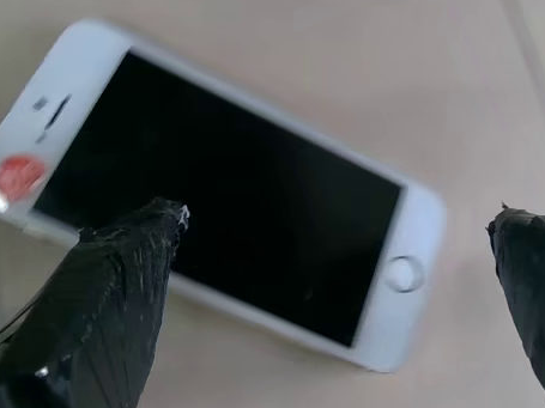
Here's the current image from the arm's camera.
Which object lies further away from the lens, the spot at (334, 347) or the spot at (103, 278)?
spot at (334, 347)
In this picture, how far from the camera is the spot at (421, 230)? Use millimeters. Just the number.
140
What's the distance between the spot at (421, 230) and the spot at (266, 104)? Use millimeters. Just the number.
59
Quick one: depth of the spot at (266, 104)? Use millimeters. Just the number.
137
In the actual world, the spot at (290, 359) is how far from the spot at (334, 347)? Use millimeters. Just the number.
12
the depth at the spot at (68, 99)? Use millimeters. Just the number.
123
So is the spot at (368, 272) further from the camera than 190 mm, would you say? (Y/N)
N
